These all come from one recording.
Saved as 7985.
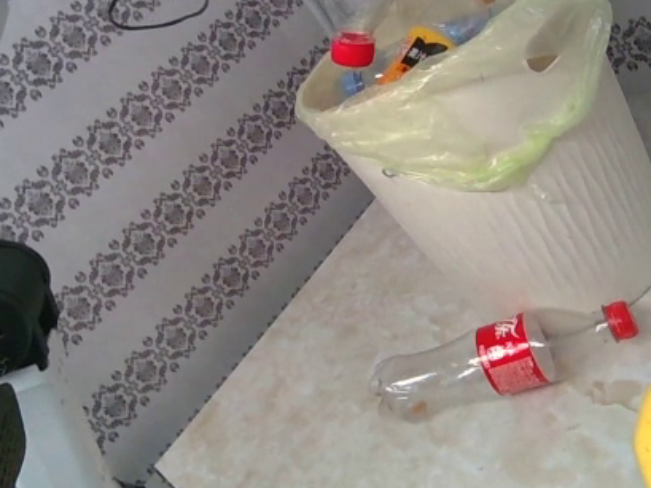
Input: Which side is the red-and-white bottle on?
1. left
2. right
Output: 2
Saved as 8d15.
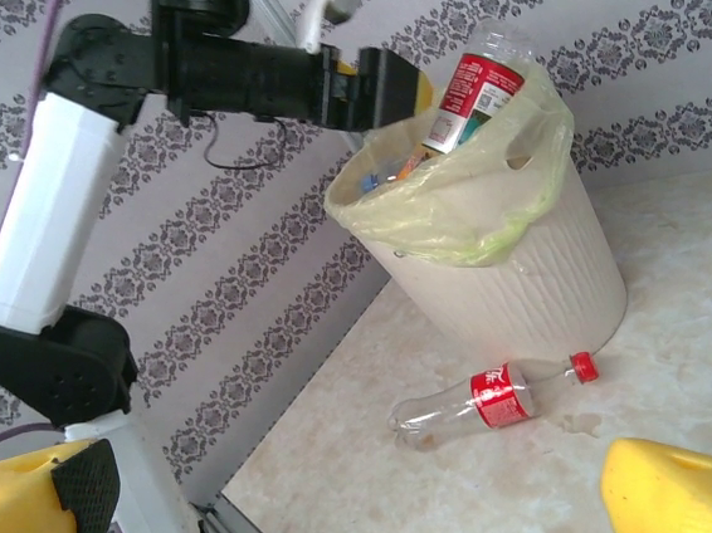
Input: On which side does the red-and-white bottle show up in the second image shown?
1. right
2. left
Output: 1
